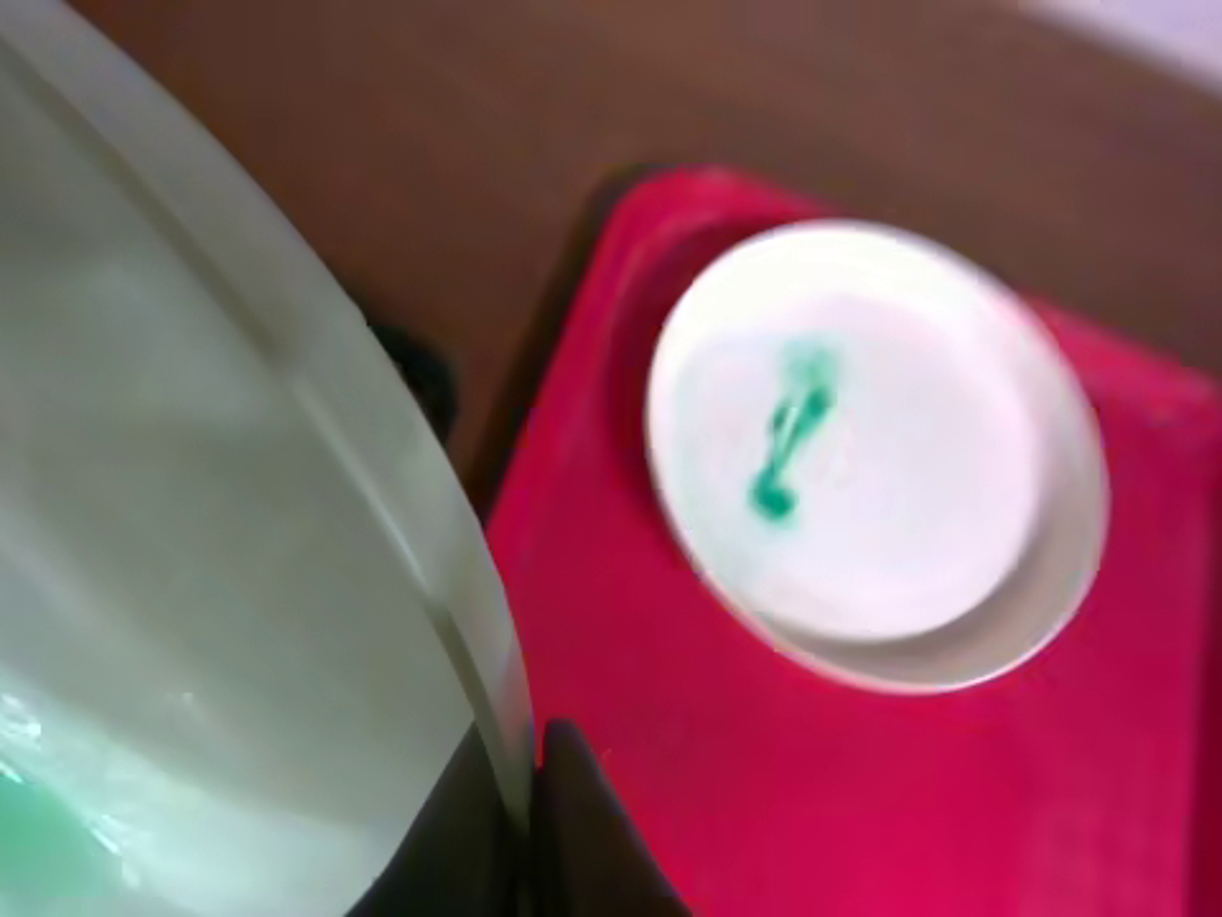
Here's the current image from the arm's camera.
The way the red tray at (1047, 793) must go, vertically in the frame, to land at the white plate at (877, 441) is up.
For horizontal centring in the image, the white plate at (877, 441) has to move to the left.
